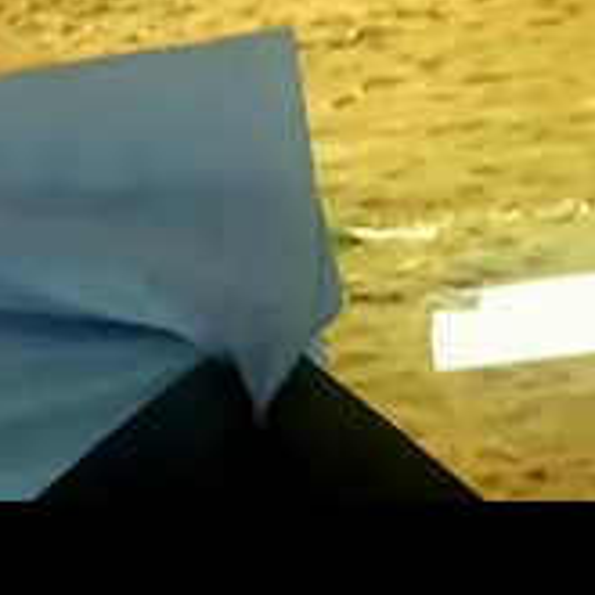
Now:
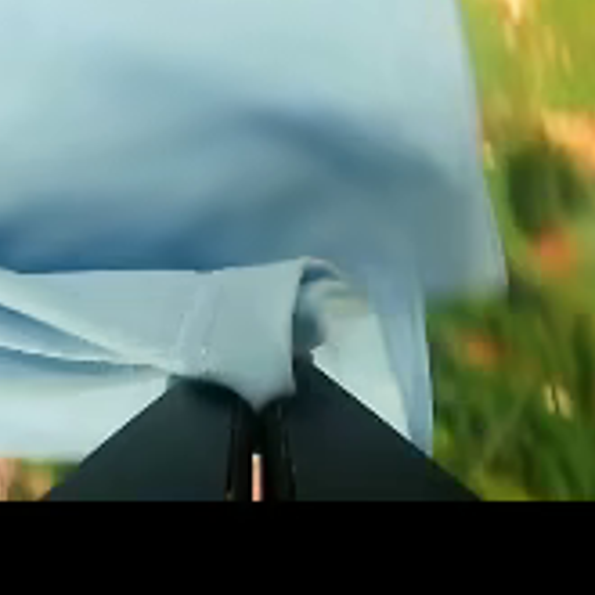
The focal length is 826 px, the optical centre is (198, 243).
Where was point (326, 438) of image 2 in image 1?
on the gripper
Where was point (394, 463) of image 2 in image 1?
on the gripper
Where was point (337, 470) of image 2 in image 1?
on the gripper
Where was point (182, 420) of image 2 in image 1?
on the gripper
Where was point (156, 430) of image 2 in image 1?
on the gripper
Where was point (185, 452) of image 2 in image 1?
on the gripper
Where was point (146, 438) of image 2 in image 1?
on the gripper
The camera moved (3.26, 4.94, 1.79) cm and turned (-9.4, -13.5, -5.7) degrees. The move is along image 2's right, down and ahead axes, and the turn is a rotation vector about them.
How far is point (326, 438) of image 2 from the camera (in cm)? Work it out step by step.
Match in image 1: it moves with the camera, so can't triangulate
Depth ≈ 11.6 cm
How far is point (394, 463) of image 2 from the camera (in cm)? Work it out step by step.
Match in image 1: it moves with the camera, so can't triangulate
Depth ≈ 10.8 cm
